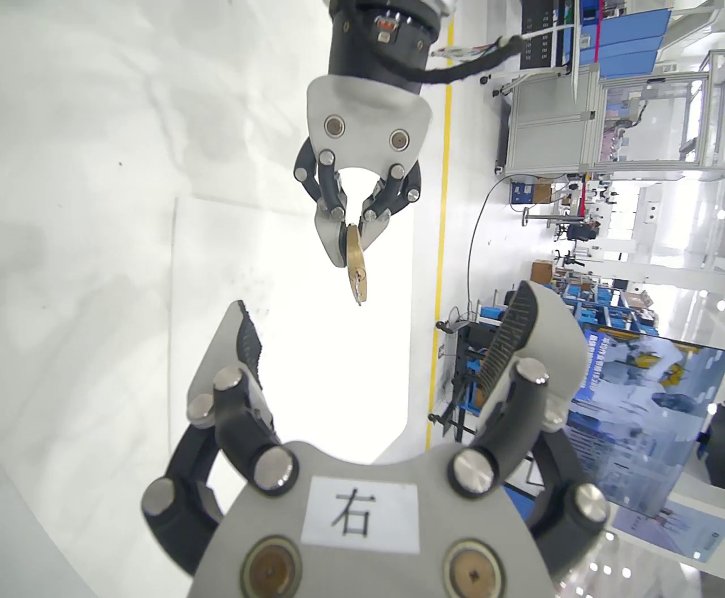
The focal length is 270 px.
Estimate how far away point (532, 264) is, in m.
5.532
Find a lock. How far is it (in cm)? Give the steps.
Position in the image: (355, 263)
Opposite edges: (350, 225), (361, 303)
Size in the image = √((361 - 350)² + (303 - 225)²) = 79 px
Physical size ≈ 5.6 cm
Distance from the camera = focal length × physical size / size in the image = 270 × 5.6 / 79 = 19.1 cm
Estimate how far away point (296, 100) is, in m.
0.323
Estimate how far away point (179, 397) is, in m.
0.284
